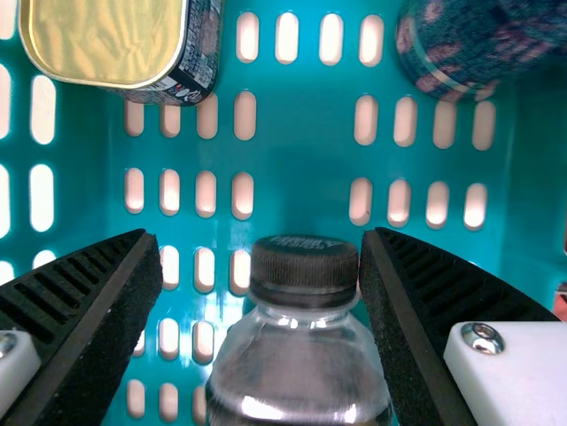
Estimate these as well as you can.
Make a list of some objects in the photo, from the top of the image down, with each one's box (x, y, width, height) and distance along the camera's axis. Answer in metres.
1. teal plastic basket: [0, 0, 567, 426]; 0.159 m
2. rectangular metal can: [19, 0, 203, 106]; 0.111 m
3. dark blue patterned can: [396, 0, 171, 102]; 0.113 m

